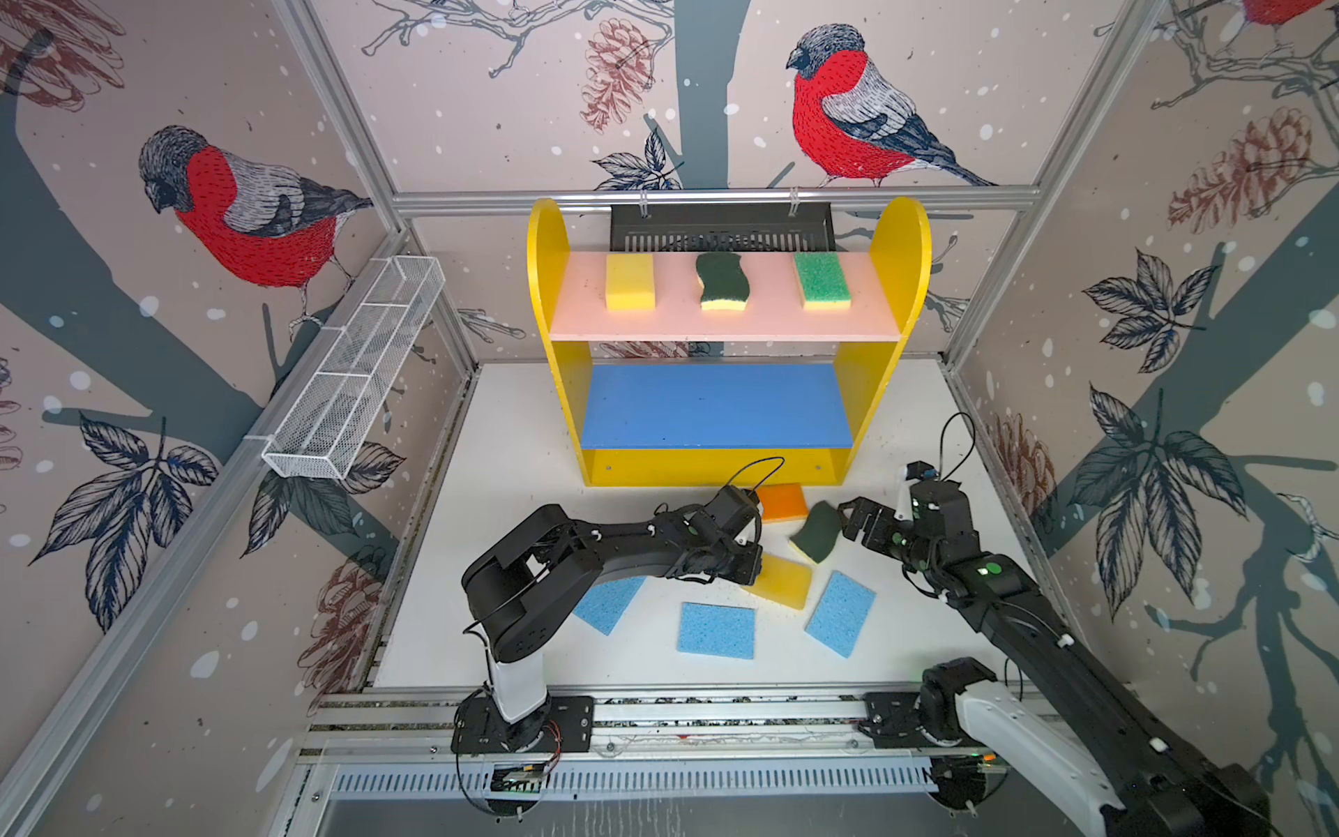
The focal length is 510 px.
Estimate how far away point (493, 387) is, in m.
1.206
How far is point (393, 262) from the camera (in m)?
0.909
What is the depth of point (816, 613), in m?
0.846
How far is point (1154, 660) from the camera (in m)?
0.735
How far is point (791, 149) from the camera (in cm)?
91.1
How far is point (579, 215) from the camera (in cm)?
100.1
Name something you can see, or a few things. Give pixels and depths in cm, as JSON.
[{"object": "bright green flat sponge", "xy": [821, 277], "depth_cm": 75.2}, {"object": "plain yellow sponge", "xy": [630, 280], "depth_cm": 73.5}, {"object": "aluminium base rail", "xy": [337, 722], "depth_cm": 76.8}, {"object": "horizontal aluminium frame bar", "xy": [399, 197], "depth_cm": 93.5}, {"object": "yellow shelf unit", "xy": [627, 424], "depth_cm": 93.2}, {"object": "white wire mesh basket", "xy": [328, 420], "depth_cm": 72.6}]
